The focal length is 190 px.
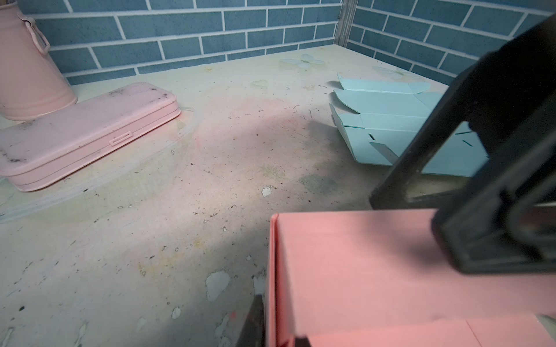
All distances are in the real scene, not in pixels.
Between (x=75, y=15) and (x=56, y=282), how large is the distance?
44.4 centimetres

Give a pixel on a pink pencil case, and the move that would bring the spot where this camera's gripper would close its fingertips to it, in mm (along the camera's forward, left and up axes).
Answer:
(87, 129), offset (135, 214, 118)

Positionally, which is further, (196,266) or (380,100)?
(380,100)

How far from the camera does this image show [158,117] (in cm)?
28.3

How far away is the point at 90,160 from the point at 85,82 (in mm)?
299

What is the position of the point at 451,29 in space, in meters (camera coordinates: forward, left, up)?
(0.474, -0.437, 0.362)

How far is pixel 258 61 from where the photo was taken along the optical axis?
0.507 m

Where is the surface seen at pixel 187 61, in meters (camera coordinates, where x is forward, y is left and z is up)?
(0.484, 0.206, 0.298)

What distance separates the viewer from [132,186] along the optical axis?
0.216 metres

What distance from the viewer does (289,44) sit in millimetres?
610

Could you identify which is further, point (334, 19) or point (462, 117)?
point (334, 19)

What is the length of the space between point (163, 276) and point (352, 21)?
2.797 feet

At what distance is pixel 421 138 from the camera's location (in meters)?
0.092

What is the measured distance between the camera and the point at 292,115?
0.334 meters

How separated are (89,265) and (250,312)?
0.163 meters

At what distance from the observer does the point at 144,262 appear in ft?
0.539

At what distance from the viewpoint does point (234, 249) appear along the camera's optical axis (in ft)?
0.573

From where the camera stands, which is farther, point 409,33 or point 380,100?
point 409,33
